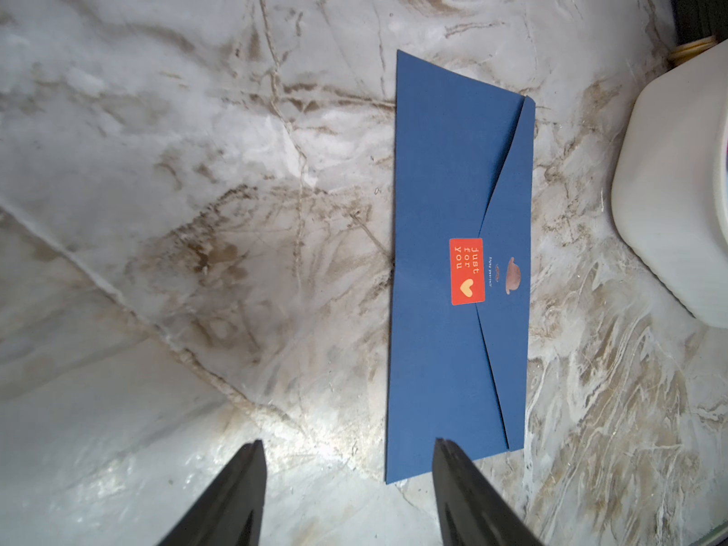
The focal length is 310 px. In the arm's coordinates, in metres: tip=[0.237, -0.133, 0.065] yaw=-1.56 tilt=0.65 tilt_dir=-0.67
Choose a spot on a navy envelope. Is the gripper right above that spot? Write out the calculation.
Navy envelope: at (462, 123)
Where the gripper would land: (300, 398)
Offset right in the picture ≈ 0.099 m
Offset up in the picture ≈ 0.142 m
Picture right, in the arm's axes = (cos(yaw), sin(yaw)) = (cos(-1.56), sin(-1.56)) = (0.011, -1.000)
Picture up, in the arm's axes = (-sin(yaw), cos(yaw)) = (1.000, 0.011)
Move = offset right × picture right + offset up × picture up = 0.099 × (0.011, -1.000) + 0.142 × (1.000, 0.011) = (0.143, -0.097) m
New position = tip + move = (0.237, -0.133) + (0.143, -0.097) = (0.380, -0.230) m
Length of the move = √(0.143² + (-0.097)²) = 0.173 m
Lined up (within 0.02 m)? 0.173 ≥ 0.02, so no
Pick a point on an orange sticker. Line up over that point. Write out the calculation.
Orange sticker: at (466, 249)
Where the gripper would land: (300, 398)
Offset right in the picture ≈ 0.102 m
Offset up in the picture ≈ 0.072 m
Picture right, in the arm's axes = (cos(yaw), sin(yaw)) = (cos(-1.56), sin(-1.56)) = (0.011, -1.000)
Picture up, in the arm's axes = (-sin(yaw), cos(yaw)) = (1.000, 0.011)
Move = offset right × picture right + offset up × picture up = 0.102 × (0.011, -1.000) + 0.072 × (1.000, 0.011) = (0.073, -0.101) m
New position = tip + move = (0.237, -0.133) + (0.073, -0.101) = (0.310, -0.234) m
Length of the move = √(0.073² + (-0.101)²) = 0.125 m
Already lined up (within 0.02 m)? 0.125 ≥ 0.02, so no
